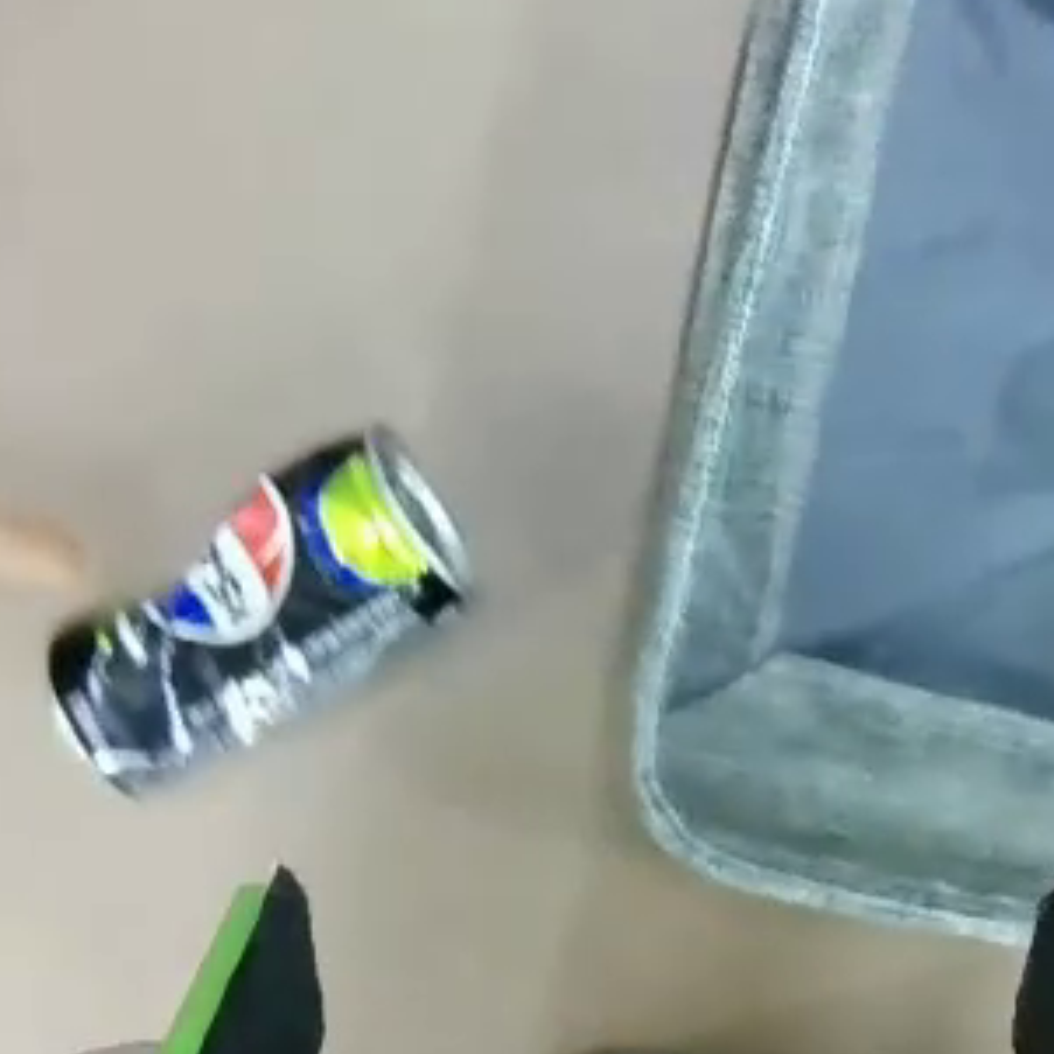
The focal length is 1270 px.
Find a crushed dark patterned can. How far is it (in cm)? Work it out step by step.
Position in the image: (253, 618)
Opposite edges: (207, 549), (312, 701)
Span in the image = √((312 − 207)² + (701 − 549)²) = 185 px
Real span ≈ 4.6 cm
Distance = focal length × real span ÷ span in the image = 1270 × 4.6 ÷ 185 = 31.6 cm
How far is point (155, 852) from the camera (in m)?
0.36
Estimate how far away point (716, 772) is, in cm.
33.3
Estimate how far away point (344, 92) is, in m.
0.33
